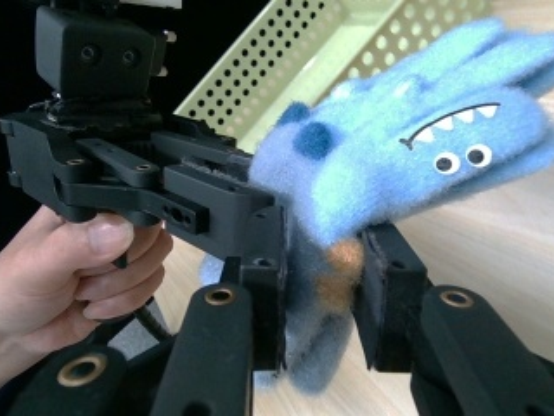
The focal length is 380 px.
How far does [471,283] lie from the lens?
21.0 centimetres

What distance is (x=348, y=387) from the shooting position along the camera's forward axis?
22.2 centimetres

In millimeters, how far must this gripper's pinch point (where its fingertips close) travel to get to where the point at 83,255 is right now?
91

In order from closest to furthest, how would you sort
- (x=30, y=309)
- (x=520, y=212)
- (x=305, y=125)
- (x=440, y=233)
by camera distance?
(x=305, y=125), (x=30, y=309), (x=520, y=212), (x=440, y=233)

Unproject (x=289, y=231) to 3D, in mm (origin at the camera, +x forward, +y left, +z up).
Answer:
(100, -3, -6)

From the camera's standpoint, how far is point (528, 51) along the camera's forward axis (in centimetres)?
8.6

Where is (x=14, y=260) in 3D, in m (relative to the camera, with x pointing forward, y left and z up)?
(0.165, 0.115, -0.023)

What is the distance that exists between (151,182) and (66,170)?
29mm

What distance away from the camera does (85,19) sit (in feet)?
0.496

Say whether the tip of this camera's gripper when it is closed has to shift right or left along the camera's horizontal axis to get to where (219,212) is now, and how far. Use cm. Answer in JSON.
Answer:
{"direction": "left", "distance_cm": 2.7}

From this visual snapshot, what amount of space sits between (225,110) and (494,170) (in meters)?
0.383

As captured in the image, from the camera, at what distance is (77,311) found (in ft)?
0.627

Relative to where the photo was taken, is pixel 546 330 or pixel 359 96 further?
pixel 546 330

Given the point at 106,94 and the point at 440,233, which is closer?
the point at 106,94

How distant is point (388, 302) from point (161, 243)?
148 mm

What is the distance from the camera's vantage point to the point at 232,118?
1.456 feet

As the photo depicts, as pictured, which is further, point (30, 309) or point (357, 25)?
point (357, 25)

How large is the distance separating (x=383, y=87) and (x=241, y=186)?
5.0cm

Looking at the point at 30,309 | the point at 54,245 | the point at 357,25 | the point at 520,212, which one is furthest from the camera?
the point at 357,25

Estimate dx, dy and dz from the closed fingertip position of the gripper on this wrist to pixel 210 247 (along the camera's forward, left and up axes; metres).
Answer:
(0.009, 0.031, -0.006)

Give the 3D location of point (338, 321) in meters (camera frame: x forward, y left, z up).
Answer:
(0.090, -0.015, -0.027)

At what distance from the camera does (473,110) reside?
0.082 meters

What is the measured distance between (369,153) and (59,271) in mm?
134

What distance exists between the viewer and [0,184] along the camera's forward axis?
828 mm

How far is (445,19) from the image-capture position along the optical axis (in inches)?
11.26

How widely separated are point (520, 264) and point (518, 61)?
0.151 metres

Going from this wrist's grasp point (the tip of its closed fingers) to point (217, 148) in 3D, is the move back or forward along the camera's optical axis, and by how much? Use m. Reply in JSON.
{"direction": "forward", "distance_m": 0.050}
